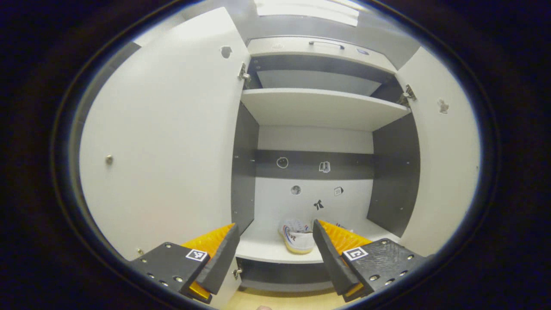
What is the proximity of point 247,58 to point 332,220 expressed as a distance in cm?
72.8

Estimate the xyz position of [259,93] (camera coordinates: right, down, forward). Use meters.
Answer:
(-0.040, -0.179, 0.311)

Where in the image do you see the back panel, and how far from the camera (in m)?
(301, 189), 0.512 m

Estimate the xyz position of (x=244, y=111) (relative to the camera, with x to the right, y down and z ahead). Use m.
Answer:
(-0.092, -0.151, 0.388)

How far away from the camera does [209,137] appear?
0.663 ft

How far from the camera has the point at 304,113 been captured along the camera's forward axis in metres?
0.419

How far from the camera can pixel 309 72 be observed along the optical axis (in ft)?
1.248

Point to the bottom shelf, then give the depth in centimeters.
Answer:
(262, 248), 30.4 centimeters

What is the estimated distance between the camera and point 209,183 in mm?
202

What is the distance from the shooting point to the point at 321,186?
0.504m

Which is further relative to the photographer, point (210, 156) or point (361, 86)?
point (361, 86)

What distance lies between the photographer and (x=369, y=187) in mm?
478

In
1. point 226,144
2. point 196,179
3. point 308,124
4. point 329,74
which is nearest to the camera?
point 196,179

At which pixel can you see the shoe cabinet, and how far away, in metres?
(321, 107), 0.368 metres

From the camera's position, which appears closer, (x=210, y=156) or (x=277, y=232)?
(x=210, y=156)

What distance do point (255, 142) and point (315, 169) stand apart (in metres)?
0.257

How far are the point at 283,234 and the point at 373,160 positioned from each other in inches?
19.34

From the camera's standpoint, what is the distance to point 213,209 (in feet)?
0.678

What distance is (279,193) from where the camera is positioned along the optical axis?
1.703 feet

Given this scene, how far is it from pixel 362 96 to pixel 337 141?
0.869 ft
